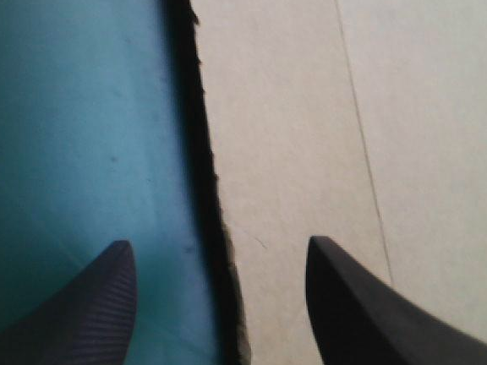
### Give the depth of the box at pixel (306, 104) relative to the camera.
roughly 22.5cm

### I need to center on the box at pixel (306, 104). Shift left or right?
right

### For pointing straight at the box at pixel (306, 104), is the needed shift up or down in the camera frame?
up

